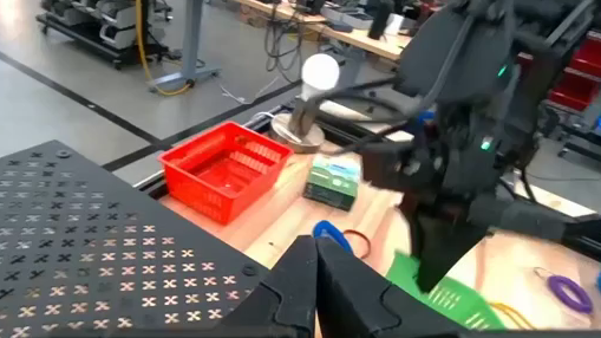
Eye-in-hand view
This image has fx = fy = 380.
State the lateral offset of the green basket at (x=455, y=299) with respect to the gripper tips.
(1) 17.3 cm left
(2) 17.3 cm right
2
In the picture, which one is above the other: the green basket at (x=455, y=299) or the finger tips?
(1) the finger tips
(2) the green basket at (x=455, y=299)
1
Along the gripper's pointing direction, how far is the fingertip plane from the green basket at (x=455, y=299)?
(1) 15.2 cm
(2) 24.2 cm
2
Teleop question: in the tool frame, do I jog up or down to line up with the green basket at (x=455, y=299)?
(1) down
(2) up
1
